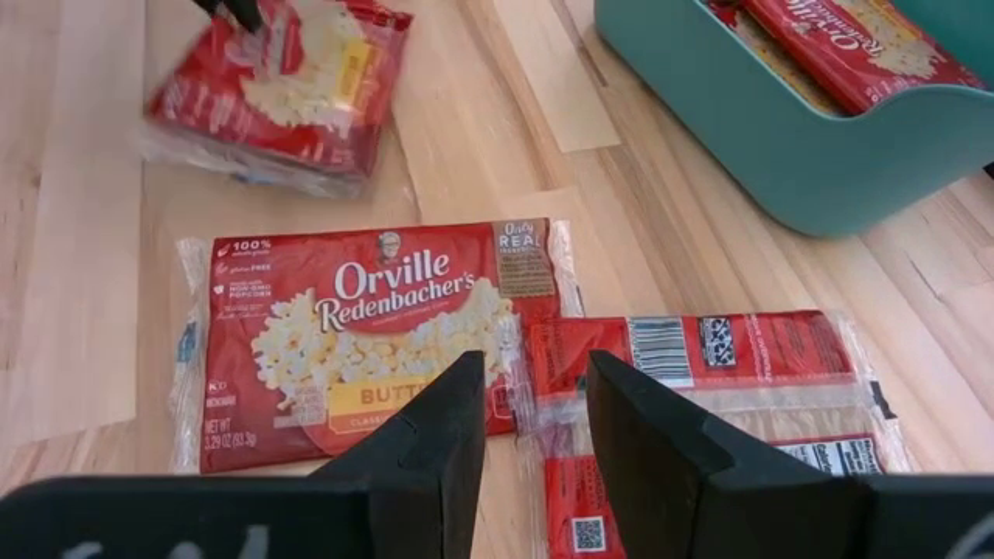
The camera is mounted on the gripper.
If the goal is to move the gripper away from the popcorn bag at (336, 317), is the correct sideways direction left or right?
right

is the packet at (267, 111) farther than 120 millimeters from the gripper fingertips, measured straight-line? True or false?
true

Looking at this photo, which direction (right or left) should the gripper shift to avoid the barcode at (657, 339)?
left

Answer down or up: on screen, which way is the popcorn bag at (336, 317) from the packet?
down

Is advancing the gripper 200 millimeters enough to take its fingertips past the popcorn bag at (336, 317)? True or false?
true

